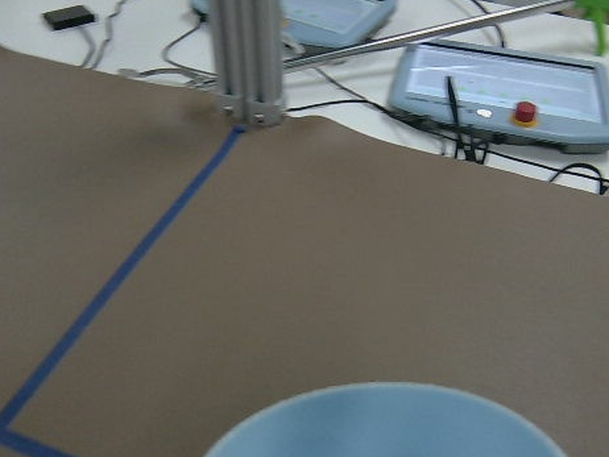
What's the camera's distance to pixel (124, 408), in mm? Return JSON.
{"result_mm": 380}
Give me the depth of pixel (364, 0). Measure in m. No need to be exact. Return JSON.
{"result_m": 1.03}
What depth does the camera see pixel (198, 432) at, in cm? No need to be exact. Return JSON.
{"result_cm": 37}
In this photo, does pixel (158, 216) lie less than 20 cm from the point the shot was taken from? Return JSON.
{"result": false}
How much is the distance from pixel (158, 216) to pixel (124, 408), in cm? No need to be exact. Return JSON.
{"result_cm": 19}
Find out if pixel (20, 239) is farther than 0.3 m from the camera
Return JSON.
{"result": true}
